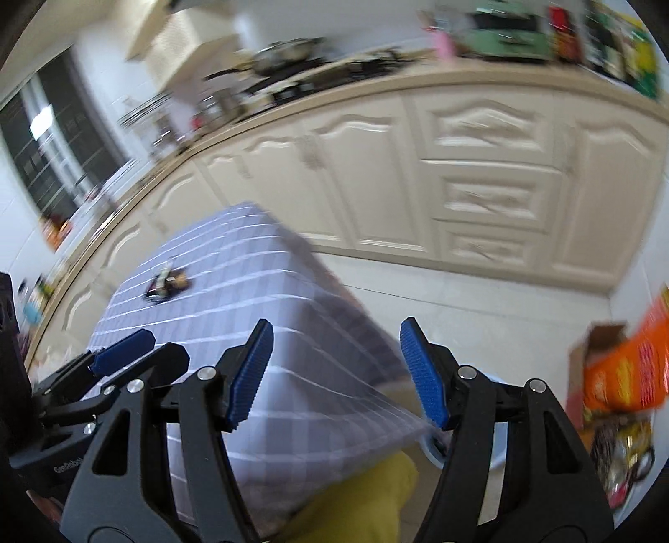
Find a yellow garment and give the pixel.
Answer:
(356, 497)

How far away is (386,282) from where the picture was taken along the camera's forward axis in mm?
1115

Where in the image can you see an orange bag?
(627, 368)

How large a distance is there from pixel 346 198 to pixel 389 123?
14.91 inches

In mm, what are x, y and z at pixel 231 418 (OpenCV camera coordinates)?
(-32, 48, 61)

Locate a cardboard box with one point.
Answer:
(594,347)

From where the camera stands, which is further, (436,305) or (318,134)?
(436,305)

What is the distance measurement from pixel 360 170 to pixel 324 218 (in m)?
0.354

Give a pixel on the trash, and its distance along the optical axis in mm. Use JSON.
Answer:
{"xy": [167, 284], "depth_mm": 323}

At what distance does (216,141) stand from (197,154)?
263 millimetres

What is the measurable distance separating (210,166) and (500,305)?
1.534 metres

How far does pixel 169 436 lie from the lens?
0.161 m

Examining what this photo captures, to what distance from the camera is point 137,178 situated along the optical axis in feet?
4.502

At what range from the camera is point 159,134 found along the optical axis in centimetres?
142.7

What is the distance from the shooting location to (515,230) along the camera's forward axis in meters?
0.682

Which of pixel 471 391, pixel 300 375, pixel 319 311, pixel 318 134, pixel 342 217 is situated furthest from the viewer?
pixel 342 217

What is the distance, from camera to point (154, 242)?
1116 mm

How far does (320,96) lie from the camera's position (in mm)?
669

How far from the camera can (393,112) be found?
615 mm

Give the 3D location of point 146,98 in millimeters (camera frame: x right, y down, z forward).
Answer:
(-1417, -1185, 1248)

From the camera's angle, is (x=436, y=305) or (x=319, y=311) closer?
(x=319, y=311)
